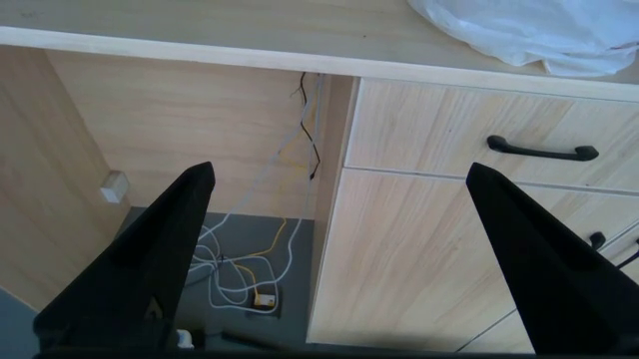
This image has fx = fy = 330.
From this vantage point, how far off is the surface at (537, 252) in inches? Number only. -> 3.5
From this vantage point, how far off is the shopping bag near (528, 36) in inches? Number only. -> 12.3
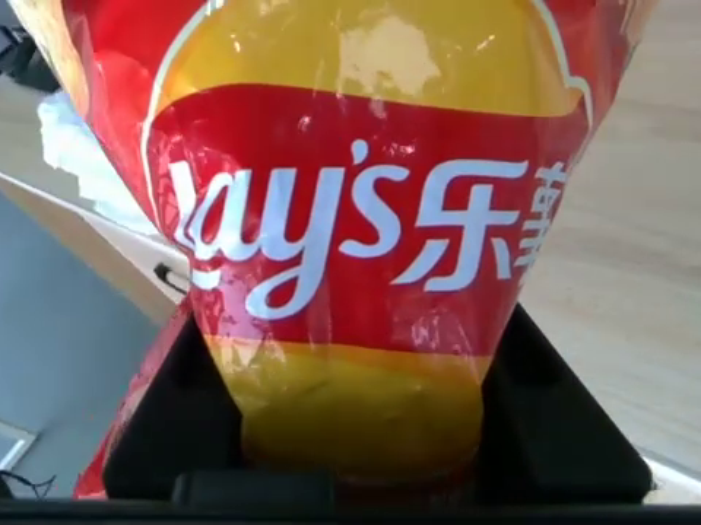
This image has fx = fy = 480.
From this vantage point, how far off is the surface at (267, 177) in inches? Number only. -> 2.4
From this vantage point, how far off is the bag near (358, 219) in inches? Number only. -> 2.5
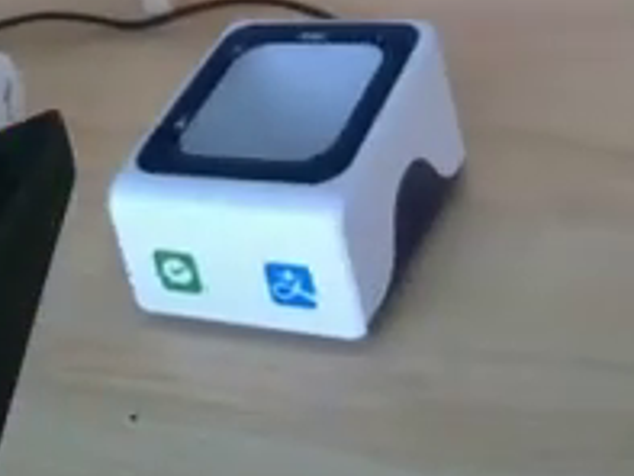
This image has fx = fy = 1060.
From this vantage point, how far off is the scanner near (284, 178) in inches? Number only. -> 14.1
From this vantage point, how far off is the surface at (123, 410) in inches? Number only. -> 14.9
